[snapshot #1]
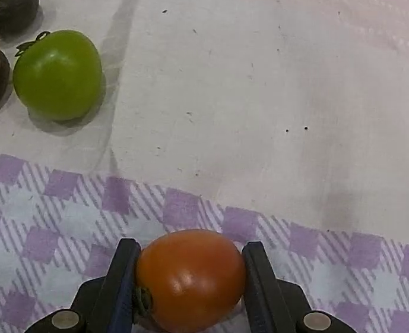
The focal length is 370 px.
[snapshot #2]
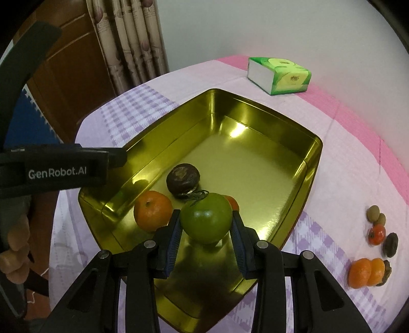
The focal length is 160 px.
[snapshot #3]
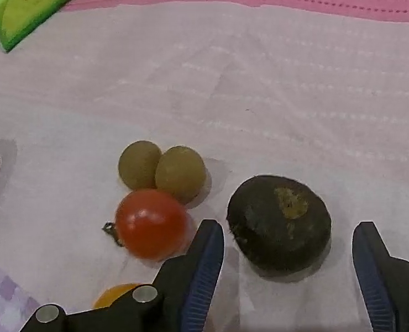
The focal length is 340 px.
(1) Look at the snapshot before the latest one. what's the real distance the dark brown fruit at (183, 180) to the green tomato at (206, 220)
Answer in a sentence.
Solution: The real-world distance between the dark brown fruit at (183, 180) and the green tomato at (206, 220) is approximately 70mm.
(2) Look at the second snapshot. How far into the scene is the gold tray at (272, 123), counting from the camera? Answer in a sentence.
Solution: The estimated depth of the gold tray at (272, 123) from the camera is 190mm.
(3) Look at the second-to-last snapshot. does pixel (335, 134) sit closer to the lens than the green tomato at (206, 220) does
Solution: No.
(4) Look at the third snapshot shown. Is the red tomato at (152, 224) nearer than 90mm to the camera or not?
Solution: No.
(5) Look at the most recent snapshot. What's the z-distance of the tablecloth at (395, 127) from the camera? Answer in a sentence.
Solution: Along the camera's viewing axis, the tablecloth at (395, 127) is 149mm out.
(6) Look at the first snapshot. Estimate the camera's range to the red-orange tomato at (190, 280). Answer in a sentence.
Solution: Seen from the camera, the red-orange tomato at (190, 280) lies at a depth of 98mm.
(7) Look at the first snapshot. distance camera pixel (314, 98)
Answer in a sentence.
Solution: Pixel (314, 98) lies at roughly 161mm from the camera.
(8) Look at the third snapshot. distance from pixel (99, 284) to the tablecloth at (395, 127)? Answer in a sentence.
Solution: The real-world distance between pixel (99, 284) and the tablecloth at (395, 127) is approximately 165mm.
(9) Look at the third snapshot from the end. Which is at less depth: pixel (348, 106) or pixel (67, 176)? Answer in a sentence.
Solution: Weighing pixel (348, 106) against pixel (67, 176) for camera distance, the nearer is pixel (67, 176).
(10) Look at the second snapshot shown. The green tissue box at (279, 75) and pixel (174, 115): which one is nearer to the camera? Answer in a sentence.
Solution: The nearer to the camera, of the green tissue box at (279, 75) and pixel (174, 115), is pixel (174, 115).
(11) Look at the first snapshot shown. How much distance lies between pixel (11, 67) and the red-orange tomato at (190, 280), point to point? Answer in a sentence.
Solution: A string stretched from pixel (11, 67) to the red-orange tomato at (190, 280) would measure 137mm.
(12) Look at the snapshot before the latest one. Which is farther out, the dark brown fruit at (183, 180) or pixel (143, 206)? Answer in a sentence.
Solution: Depth comparison of the dark brown fruit at (183, 180) and pixel (143, 206): the farther is the dark brown fruit at (183, 180).
